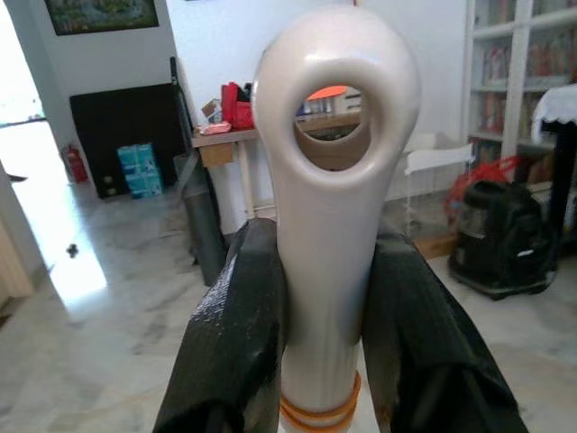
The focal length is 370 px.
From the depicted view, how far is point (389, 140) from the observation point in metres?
0.065

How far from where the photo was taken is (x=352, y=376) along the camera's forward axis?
9.9 cm

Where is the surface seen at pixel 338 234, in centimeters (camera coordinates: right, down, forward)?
(0.8, 0.4, 6.7)

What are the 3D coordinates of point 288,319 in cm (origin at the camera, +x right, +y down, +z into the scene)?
(-0.1, 2.3, 8.1)

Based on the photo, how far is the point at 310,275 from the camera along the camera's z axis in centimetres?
7.3

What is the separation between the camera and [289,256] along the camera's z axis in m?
0.073

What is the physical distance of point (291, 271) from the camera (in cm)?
7.5

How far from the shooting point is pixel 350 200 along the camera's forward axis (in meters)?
0.064

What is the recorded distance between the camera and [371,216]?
0.225 feet

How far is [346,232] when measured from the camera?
0.067 metres

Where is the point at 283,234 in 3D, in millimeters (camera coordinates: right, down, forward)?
(-2, 4, 73)

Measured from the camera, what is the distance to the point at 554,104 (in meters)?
1.276
